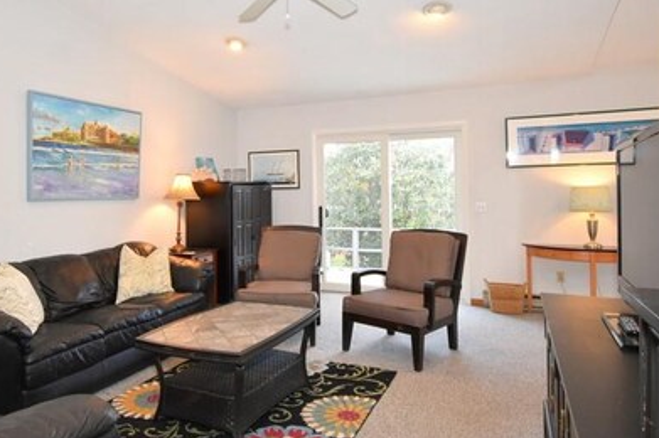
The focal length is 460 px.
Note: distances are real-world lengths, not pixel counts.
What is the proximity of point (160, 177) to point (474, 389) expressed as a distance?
3.49 m

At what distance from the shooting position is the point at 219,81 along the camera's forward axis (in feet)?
17.0

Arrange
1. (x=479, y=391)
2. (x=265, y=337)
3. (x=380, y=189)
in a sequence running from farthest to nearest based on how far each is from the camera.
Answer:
(x=380, y=189)
(x=479, y=391)
(x=265, y=337)

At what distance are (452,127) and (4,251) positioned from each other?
4680 mm

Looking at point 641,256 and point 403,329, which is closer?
point 641,256

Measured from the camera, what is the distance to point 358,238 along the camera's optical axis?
19.6 ft

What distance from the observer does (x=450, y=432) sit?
2.64 metres

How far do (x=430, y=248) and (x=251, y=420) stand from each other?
7.05 ft

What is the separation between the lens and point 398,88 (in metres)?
5.40

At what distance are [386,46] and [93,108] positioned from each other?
108 inches

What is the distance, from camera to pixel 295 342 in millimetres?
4046

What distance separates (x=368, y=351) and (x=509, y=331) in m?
1.47

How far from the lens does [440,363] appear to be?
3661 millimetres

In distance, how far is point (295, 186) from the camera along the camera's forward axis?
610cm

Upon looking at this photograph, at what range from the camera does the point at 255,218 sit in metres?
5.64

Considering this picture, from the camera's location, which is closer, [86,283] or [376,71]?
[86,283]

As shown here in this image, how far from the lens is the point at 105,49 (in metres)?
3.96

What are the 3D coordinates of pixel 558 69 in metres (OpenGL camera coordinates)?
(2.26, 1.52, -4.87)

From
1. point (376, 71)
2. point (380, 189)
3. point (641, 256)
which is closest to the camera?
point (641, 256)

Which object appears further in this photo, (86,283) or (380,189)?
(380,189)

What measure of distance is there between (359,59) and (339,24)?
0.73m

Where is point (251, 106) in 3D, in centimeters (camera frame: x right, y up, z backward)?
(-108, 154, -615)

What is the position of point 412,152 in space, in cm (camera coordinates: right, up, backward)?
(97, 83, -574)
